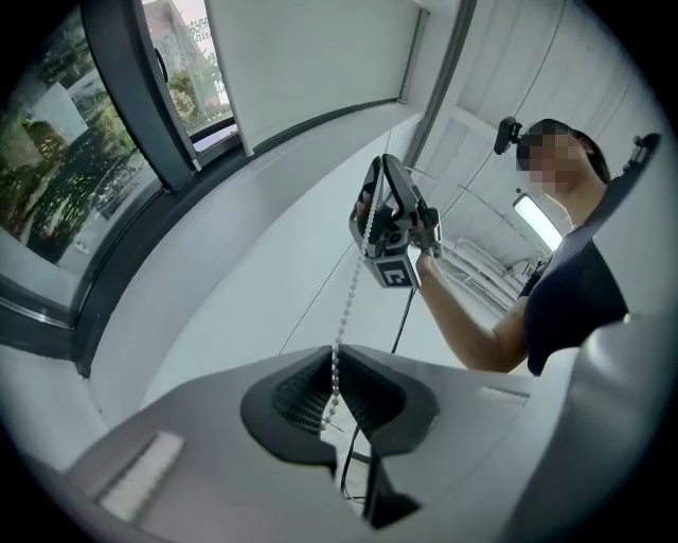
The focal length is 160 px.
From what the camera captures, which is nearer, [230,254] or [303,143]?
[230,254]

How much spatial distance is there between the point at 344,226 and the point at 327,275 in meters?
0.41

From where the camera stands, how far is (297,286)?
625mm

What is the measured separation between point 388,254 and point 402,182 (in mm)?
100

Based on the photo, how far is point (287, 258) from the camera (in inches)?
16.39

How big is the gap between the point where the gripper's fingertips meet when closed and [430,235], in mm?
191

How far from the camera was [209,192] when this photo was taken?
12.52 inches

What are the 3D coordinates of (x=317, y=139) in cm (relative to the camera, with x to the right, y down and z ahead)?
(-5.6, -42.1, 43.7)

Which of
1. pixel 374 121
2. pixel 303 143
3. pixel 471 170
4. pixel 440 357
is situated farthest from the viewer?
pixel 440 357

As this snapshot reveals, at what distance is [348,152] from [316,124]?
0.24 metres

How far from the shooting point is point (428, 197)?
1.72 metres

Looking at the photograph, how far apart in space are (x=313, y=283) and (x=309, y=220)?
47.7 centimetres

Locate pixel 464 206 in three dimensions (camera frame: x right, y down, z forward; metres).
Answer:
(1.511, -0.724, 1.490)

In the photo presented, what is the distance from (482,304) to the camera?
1.92 m

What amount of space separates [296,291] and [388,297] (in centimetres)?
147.9

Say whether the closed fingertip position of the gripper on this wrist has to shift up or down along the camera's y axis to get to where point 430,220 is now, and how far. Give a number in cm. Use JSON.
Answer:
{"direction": "up", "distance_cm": 12.8}

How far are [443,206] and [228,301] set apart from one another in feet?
7.35

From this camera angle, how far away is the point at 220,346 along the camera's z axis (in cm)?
32.6

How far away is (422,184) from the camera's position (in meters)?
1.63

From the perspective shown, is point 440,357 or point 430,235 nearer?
point 430,235

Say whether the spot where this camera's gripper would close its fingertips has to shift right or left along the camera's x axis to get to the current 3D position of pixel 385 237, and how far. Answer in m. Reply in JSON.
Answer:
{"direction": "right", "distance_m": 0.066}

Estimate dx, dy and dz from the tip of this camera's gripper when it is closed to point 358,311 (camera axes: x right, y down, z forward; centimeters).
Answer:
(26.3, 43.0, 164.7)

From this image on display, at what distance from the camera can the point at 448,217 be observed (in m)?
1.74

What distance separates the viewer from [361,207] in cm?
21.6

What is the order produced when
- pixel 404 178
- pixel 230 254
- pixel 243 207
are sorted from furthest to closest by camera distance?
pixel 243 207 > pixel 230 254 > pixel 404 178

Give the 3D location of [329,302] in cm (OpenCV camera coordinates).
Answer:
(-4.9, 37.2, 170.5)

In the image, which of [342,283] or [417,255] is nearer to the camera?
[417,255]
